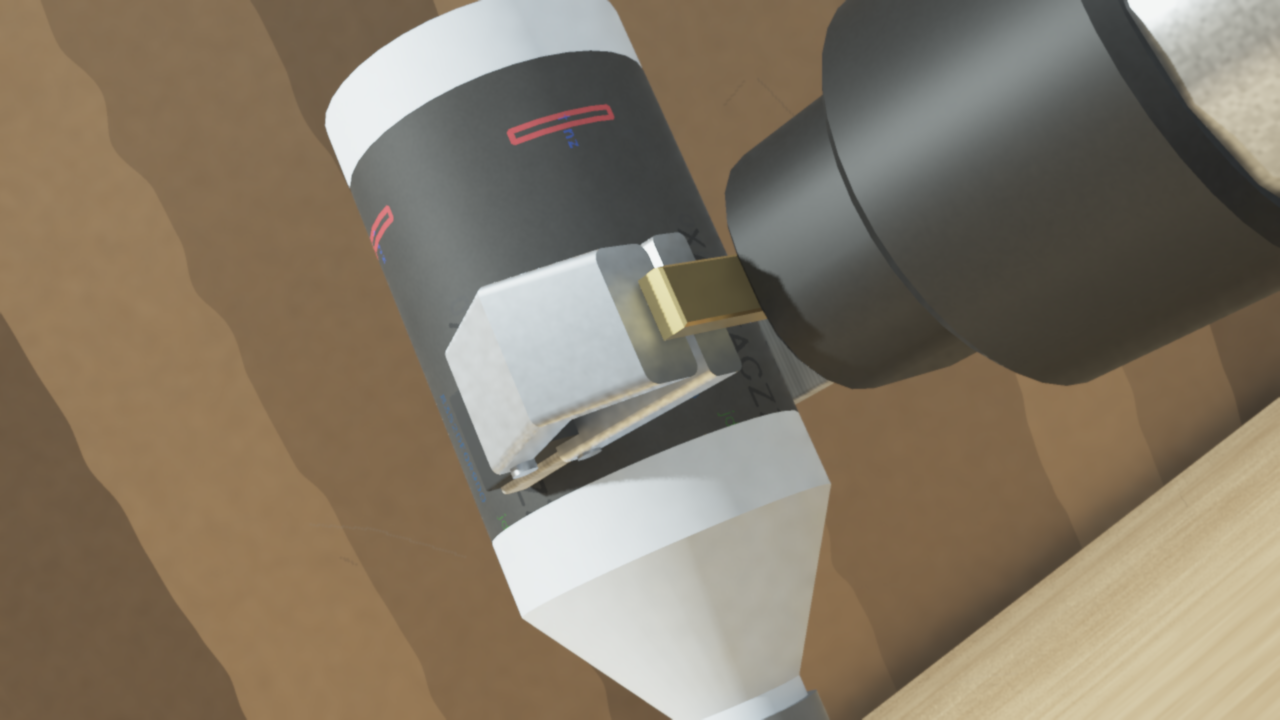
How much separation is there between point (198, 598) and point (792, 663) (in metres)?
0.192

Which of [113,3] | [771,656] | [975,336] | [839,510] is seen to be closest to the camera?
[975,336]

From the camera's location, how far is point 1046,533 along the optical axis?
53.2 cm

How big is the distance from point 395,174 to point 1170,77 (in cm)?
15.7

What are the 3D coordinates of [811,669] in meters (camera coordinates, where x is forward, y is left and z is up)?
(0.490, -0.060, -0.108)

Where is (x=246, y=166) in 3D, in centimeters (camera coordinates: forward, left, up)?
(38.6, 10.8, 5.3)

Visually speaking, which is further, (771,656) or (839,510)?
(839,510)

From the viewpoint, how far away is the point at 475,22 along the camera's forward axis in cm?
27.8

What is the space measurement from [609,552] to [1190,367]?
37.4cm

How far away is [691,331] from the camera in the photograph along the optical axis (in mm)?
221

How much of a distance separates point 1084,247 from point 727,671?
0.119 metres

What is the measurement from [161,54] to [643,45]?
0.471 feet

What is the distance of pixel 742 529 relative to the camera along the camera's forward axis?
0.857ft

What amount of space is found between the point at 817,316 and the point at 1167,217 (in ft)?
0.189

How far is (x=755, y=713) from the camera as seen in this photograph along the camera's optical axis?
272 mm

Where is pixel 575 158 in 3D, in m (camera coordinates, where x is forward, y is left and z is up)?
(0.274, 0.013, 0.039)

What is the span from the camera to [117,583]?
383 mm

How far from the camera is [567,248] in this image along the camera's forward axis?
0.268 m

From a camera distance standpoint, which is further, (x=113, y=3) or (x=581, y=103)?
(x=113, y=3)

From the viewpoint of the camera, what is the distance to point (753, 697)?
27.3 centimetres

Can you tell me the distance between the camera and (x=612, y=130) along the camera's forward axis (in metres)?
0.280

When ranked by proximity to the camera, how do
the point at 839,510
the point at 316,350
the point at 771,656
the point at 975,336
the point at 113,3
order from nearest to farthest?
1. the point at 975,336
2. the point at 771,656
3. the point at 113,3
4. the point at 316,350
5. the point at 839,510
